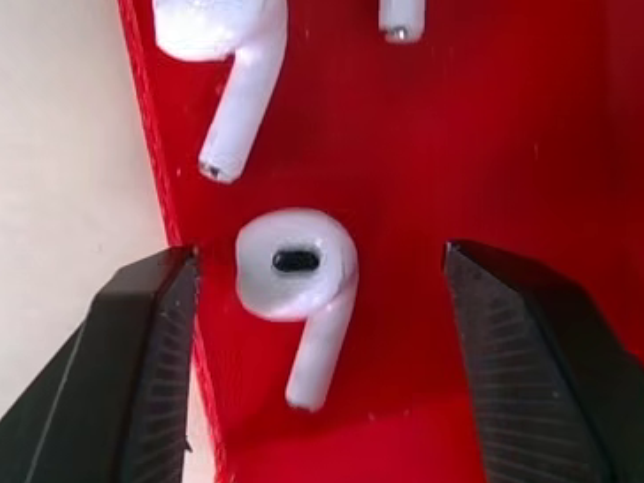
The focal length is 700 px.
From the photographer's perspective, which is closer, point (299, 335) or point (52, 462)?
point (52, 462)

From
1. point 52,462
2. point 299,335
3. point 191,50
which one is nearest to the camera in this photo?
point 52,462

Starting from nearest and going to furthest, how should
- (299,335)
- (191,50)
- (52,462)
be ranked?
(52,462), (191,50), (299,335)

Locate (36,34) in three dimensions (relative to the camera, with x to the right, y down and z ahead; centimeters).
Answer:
(-4.6, -3.3, 10.7)

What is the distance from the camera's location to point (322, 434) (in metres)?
0.119

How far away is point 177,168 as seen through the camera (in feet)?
0.365

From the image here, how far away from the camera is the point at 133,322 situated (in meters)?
0.075

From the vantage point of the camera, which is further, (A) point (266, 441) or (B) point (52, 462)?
(A) point (266, 441)

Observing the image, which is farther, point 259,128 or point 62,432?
point 259,128

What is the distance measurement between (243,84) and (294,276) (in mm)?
29

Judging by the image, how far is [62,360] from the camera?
0.071m

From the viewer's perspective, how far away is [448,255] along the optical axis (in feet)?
0.339

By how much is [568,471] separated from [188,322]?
0.053m

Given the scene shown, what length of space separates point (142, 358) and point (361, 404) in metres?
0.057

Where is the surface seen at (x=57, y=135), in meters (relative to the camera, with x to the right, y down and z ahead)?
(-0.043, -0.017, 0.111)

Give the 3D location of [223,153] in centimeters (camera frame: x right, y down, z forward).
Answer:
(-1.5, -1.3, 10.3)

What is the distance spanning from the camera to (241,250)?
0.349 feet

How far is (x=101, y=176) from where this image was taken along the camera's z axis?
11.2 cm

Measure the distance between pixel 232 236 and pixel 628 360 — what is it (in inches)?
2.59

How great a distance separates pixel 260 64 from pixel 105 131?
0.098ft

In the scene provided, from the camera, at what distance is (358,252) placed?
11.6 centimetres

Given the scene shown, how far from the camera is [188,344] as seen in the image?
0.317 ft
